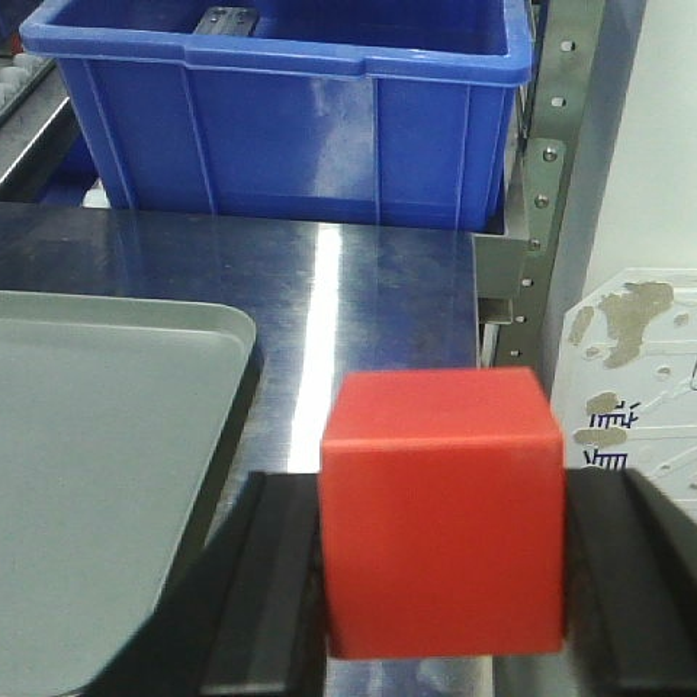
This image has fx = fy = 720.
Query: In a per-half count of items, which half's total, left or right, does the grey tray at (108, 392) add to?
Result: left
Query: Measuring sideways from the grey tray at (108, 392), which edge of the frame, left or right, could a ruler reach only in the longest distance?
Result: right
